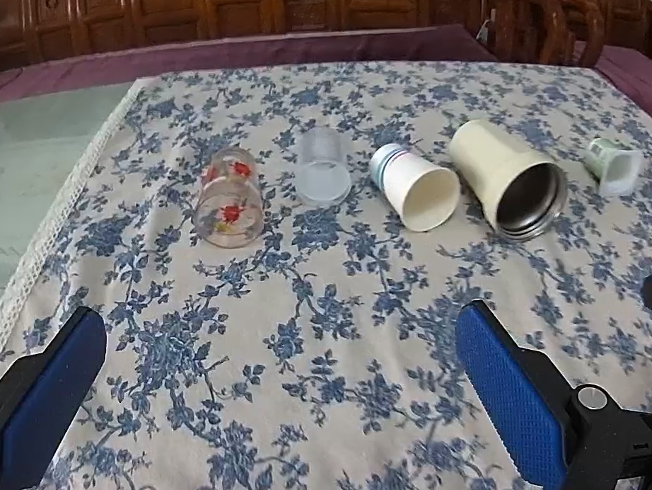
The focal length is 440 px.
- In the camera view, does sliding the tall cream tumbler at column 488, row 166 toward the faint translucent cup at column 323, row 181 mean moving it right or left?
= left
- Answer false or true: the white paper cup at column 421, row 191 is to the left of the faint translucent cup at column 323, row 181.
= false
